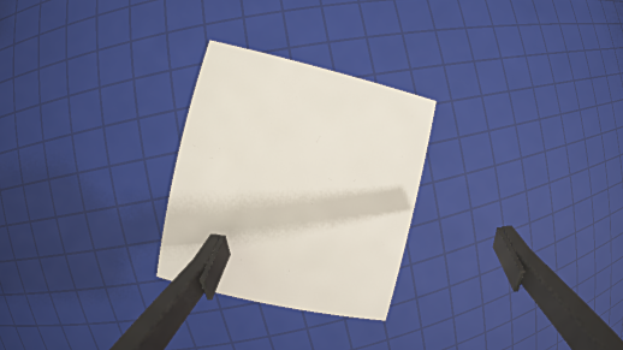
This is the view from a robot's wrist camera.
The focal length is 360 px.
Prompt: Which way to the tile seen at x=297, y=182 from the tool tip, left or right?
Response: Left.

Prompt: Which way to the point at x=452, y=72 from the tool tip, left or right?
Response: Right.

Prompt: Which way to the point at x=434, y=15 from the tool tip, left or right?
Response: Right.

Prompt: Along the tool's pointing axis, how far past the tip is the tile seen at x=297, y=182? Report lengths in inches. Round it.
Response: Approximately 1 inch.

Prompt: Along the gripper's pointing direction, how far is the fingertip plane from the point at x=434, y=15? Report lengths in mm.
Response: Approximately 75 millimeters.

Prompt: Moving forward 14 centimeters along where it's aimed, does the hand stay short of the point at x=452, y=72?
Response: No.

